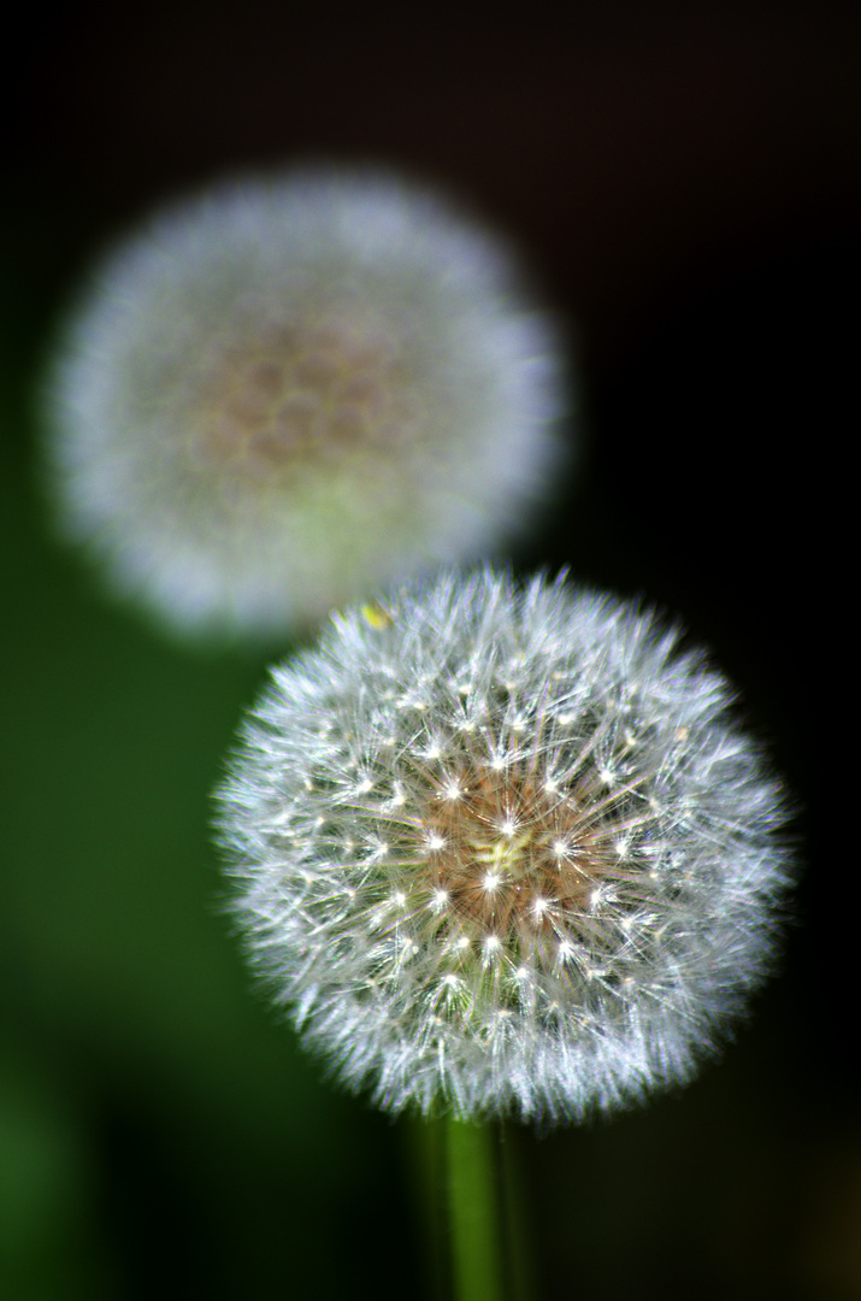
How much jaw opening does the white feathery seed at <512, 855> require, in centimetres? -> 4.4 centimetres
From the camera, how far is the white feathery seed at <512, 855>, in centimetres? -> 11.2 centimetres
